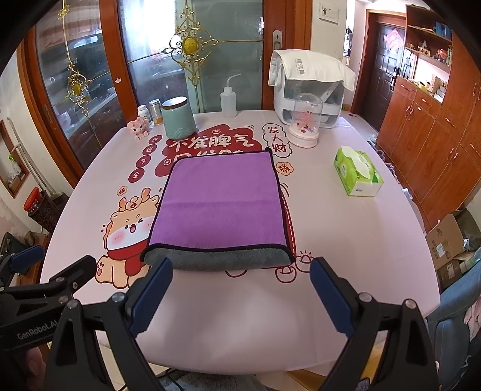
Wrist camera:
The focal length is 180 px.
Which way should the green tissue box near (361,180) slide to get closer to the centre of the photo, left or right?
Left.
For a person standing where the camera is and facing the same way, which hand, right or left, is farther from the green tissue box near (361,180)?
Left.
Is it a mistake to try to cover the purple towel near (221,217) with a cloth cut exactly to the outline of the green tissue box near (361,180)?
Yes.
